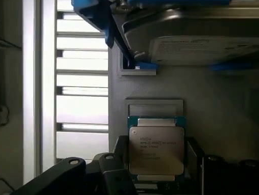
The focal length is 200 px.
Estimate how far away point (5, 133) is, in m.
1.08
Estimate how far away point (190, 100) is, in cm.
20.4
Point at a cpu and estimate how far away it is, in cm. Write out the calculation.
Pixel: (156, 149)
Edges: (157, 118), (157, 180)
Apparent size = 180 − 118 = 62 px
Actual size ≈ 4.5 cm
Depth = focal length × actual size / apparent size = 200 × 4.5 / 62 = 14.5 cm
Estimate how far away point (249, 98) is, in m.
0.20
